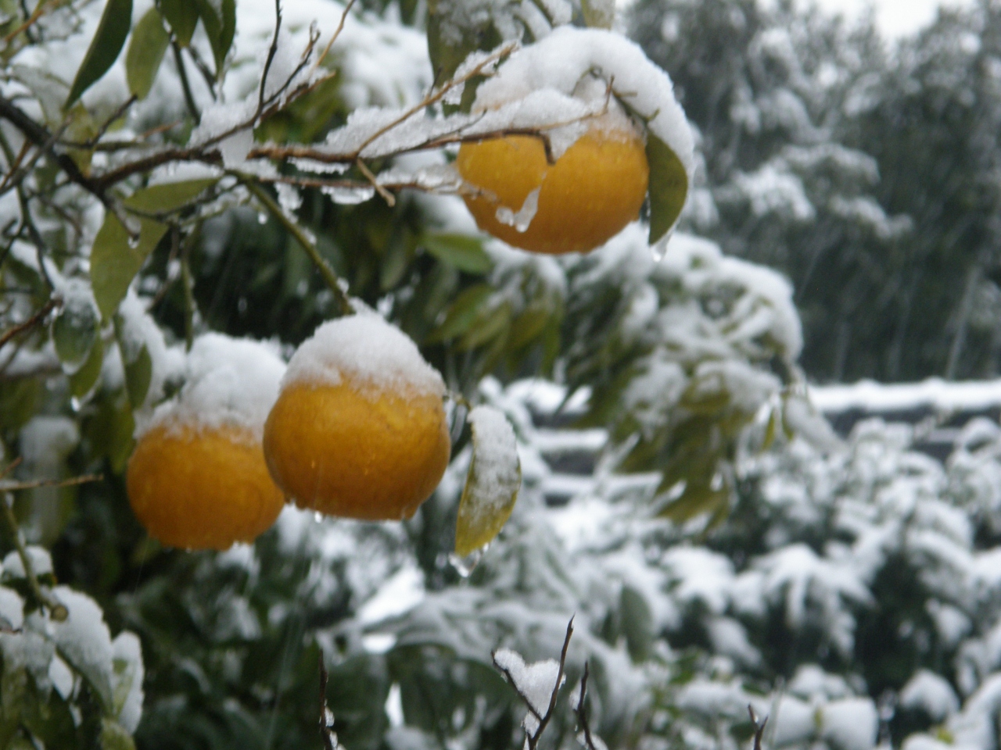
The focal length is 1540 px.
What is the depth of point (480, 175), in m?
0.627
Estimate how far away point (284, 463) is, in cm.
62.6
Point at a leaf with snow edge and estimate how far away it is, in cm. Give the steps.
Pixel: (488, 480)
Endpoints: (475, 550), (497, 410)
Apparent size = √((497 − 475)² + (550 − 410)²) = 142 px
True size ≈ 5.7 cm
Distance = focal length × true size ÷ apparent size = 1540 × 5.7 ÷ 142 = 61.8 cm
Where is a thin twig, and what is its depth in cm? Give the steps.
Pixel: (303, 242)
Endpoints: (235, 173), (353, 311)
Apparent size = √((353 − 235)² + (311 − 173)²) = 182 px
True size ≈ 7.5 cm
Distance = focal length × true size ÷ apparent size = 1540 × 7.5 ÷ 182 = 63.5 cm
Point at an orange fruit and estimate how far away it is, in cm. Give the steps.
Pixel: (358, 423)
Endpoints: (358, 517), (360, 317)
Apparent size = √((360 − 358)² + (517 − 317)²) = 200 px
True size ≈ 8.1 cm
Distance = focal length × true size ÷ apparent size = 1540 × 8.1 ÷ 200 = 62.4 cm
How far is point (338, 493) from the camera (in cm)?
62.3
